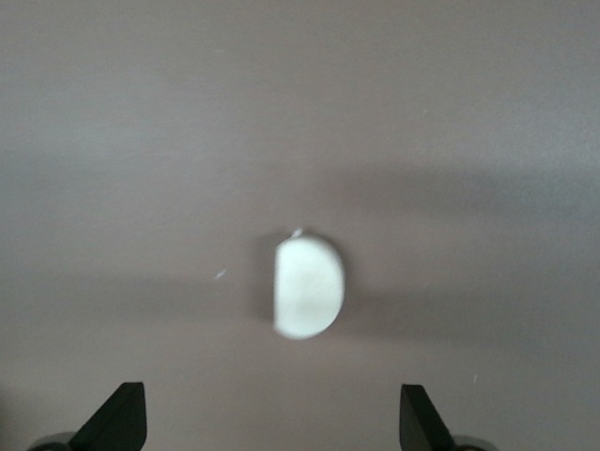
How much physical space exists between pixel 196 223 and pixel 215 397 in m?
0.13

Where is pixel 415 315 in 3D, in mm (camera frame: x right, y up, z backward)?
(81, -63, -301)

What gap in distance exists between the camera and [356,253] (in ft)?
0.97

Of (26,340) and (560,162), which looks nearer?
(560,162)

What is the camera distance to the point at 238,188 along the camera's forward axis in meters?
0.29

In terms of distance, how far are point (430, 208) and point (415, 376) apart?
0.399ft

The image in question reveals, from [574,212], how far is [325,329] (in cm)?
18.6

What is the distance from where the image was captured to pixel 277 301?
27.6 cm

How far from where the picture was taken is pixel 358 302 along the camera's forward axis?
0.30 meters

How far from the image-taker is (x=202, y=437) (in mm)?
319

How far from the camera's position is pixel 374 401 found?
0.31 m

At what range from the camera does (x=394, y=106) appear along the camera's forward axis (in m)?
0.28

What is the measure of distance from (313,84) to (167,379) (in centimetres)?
23.2

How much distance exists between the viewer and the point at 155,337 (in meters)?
0.31

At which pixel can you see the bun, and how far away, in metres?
[307, 284], 0.274 metres

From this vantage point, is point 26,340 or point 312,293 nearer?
point 312,293

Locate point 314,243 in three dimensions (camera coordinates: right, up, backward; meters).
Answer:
(0.009, -0.011, -0.273)
